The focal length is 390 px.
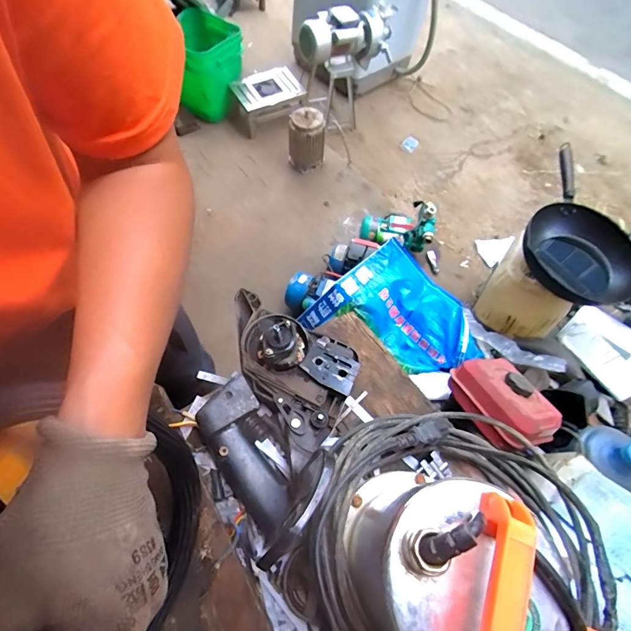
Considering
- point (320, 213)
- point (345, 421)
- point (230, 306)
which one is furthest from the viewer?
point (320, 213)

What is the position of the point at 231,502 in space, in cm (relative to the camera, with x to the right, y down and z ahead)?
(-9.0, 20.1, 41.3)

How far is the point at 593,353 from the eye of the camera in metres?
1.164

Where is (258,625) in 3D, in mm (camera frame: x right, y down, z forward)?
(-53, 289, 359)

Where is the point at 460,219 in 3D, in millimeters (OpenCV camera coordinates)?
(700, -466, 1867)

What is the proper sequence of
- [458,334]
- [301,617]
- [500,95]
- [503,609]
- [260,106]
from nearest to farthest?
1. [503,609]
2. [301,617]
3. [458,334]
4. [260,106]
5. [500,95]

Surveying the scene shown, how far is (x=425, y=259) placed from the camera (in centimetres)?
157.3

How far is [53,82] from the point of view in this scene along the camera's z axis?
21.7cm

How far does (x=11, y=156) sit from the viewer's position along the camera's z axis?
204 mm

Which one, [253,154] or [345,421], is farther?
[253,154]

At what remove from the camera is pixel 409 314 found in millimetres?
1245

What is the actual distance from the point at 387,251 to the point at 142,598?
1184 millimetres

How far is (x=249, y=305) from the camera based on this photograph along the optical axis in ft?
1.679

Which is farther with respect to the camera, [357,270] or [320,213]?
[320,213]

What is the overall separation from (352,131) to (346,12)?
21.82 inches

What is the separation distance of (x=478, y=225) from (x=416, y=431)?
1.668 m

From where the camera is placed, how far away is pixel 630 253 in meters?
0.983

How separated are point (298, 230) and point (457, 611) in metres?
1.596

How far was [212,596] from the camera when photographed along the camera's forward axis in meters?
0.371

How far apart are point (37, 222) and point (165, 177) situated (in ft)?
0.296

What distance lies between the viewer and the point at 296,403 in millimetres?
430

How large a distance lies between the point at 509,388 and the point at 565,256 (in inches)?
17.44

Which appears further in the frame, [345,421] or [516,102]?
[516,102]
